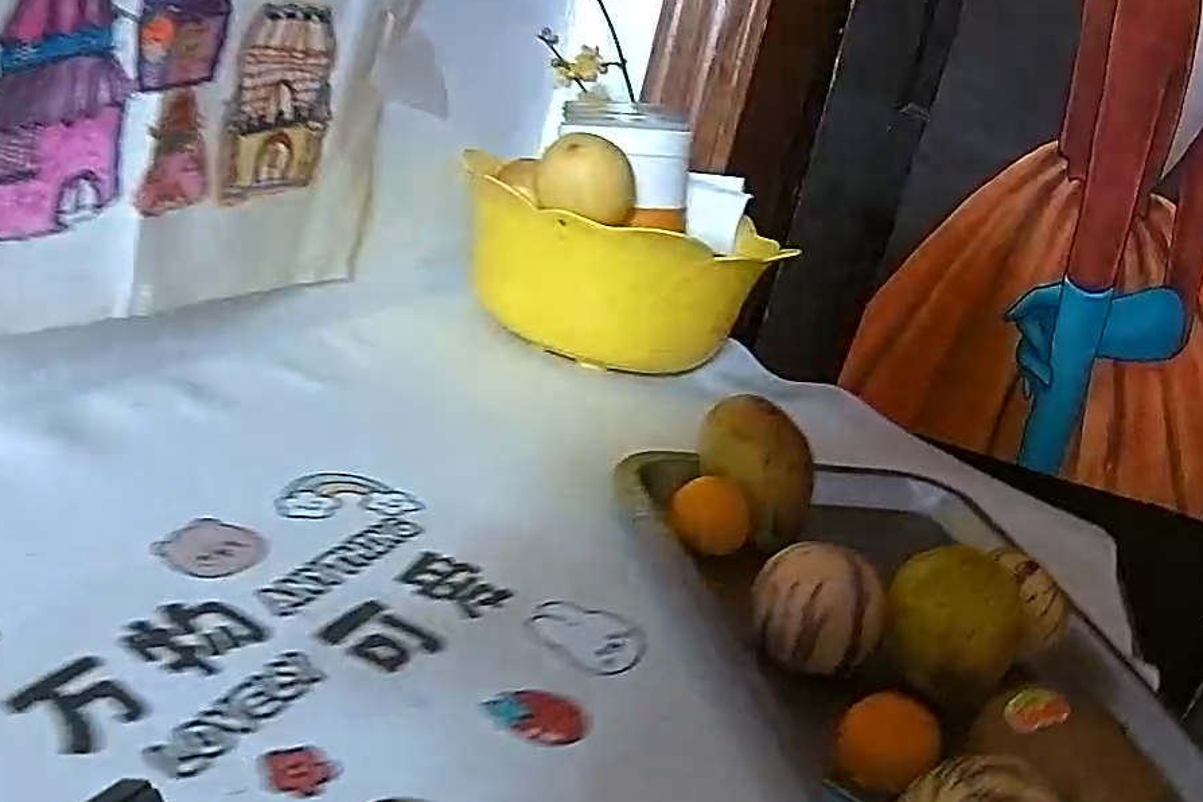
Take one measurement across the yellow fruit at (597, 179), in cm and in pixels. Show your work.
True size: about 5.5 cm
Endpoints: (538, 164), (636, 189)
Apparent size = sqrt((636 - 538)^2 + (189 - 164)^2) = 101 px
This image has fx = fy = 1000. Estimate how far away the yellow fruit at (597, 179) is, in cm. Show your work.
Distance = focal length * true size / apparent size = 1000 * 5.5 / 101 = 54.5 cm
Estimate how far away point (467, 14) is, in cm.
56.1
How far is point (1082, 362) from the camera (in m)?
0.94
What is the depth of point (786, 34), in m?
0.69
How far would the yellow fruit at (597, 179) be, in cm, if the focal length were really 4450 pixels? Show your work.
Distance = focal length * true size / apparent size = 4450 * 5.5 / 101 = 242.3 cm
